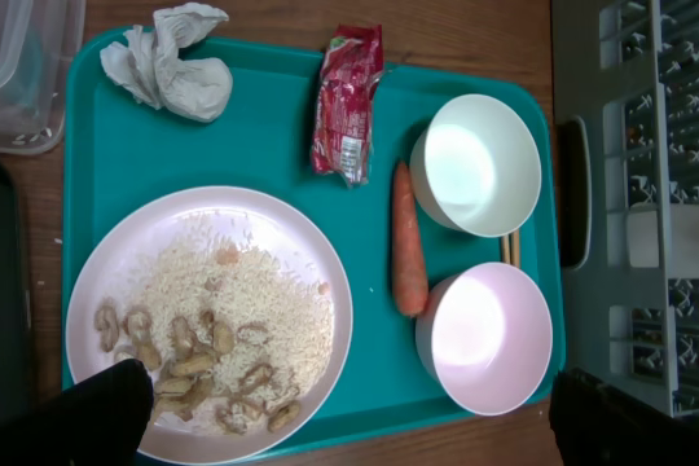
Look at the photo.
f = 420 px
In this image, would the white plate at <242, 211> be right or left of the red crinkled snack wrapper?
[1] right
[2] left
2
In the frame, is the tray at <145, 154> right or left of the jaws?
[1] right
[2] left
2
Left or right: which way does the bowl at <484, 324> travel to reach the tray at <145, 154> in this shot?
[1] left
[2] right
1
